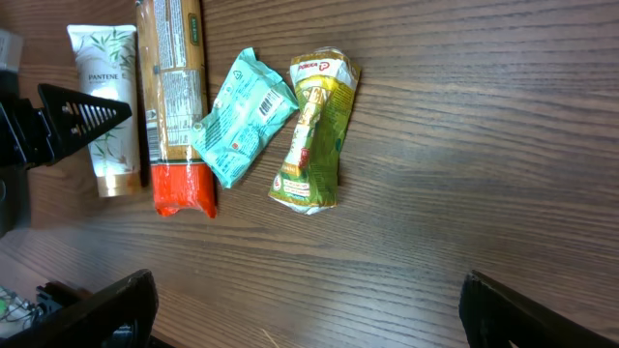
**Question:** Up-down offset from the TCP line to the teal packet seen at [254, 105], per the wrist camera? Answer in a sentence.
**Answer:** In tool coordinates, the vertical delta from the gripper's pointing axis to the teal packet seen at [254, 105] is 0.3 cm up.

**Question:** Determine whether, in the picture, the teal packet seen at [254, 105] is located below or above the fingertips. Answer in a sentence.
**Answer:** In the picture, the teal packet seen at [254, 105] is above the fingertips.

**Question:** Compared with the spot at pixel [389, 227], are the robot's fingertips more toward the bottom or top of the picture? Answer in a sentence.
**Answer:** The robot's fingertips are closer to the bottom edge than the spot at pixel [389, 227].

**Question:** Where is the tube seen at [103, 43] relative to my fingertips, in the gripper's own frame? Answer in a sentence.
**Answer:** It's 24.0 cm left, 5.7 cm up and 32.1 cm forward in the gripper's frame.

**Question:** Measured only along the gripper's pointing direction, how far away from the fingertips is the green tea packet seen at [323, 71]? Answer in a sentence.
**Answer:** In the pointing direction, the distance still to close between the jaws and the green tea packet seen at [323, 71] is 19.0 cm.

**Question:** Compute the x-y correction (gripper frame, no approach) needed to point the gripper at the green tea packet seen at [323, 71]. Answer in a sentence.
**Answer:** It's 1.2 cm right and 4.1 cm up in the gripper's frame.

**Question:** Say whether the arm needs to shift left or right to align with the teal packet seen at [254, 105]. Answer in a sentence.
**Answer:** To grasp the teal packet seen at [254, 105], the jaws have to slide left.

